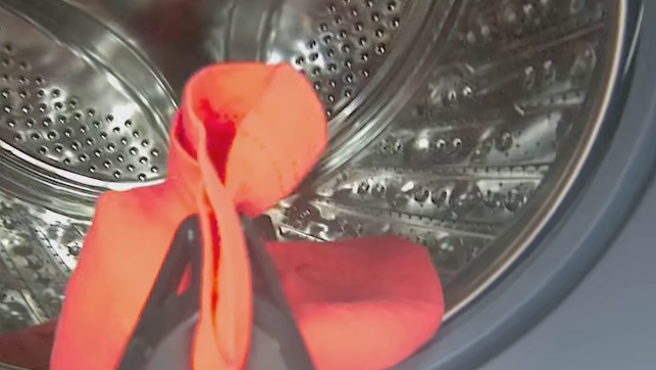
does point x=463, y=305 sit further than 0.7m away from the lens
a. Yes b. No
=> b
